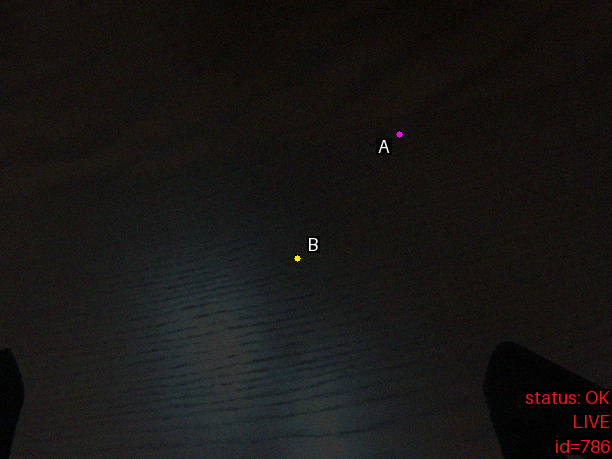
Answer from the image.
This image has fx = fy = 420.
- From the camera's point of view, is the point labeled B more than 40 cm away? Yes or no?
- No.
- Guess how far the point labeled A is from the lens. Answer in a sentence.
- The z-distance from the camera to the point labeled A is 19.1 cm.
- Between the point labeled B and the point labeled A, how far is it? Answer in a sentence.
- A straight line from the point labeled A to the point labeled B would be 7.5 cm long.
